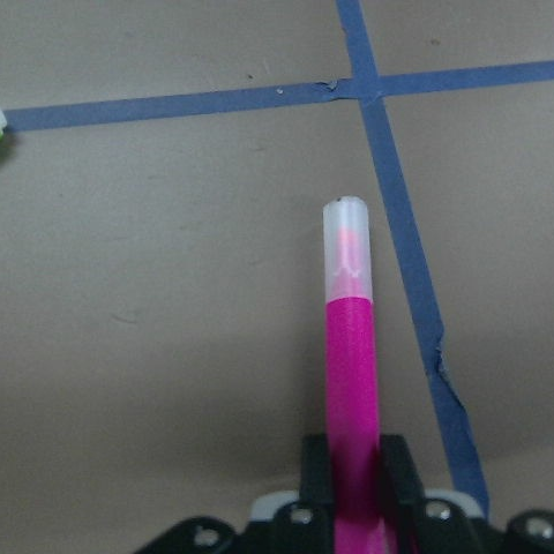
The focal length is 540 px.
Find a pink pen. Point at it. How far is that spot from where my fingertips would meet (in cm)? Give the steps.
Where the fingertips would meet: at (353, 470), depth: about 16.0 cm
Pink pen: at (351, 341), depth: about 15.8 cm
Ahead = object depth - fingertip depth = 15.8 - 16.0 = -0.2 cm
Right of the fingertips: about -0.1 cm
Down from the fingertips: about -3.9 cm
Total distance = sqrt(ahead^2 + right^2 + down^2) = sqrt((-0.2)^2 + (-0.1)^2 + (-3.9)^2) = 3.9 cm
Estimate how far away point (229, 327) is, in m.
0.176
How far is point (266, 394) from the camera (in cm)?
16.9
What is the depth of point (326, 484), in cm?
12.4
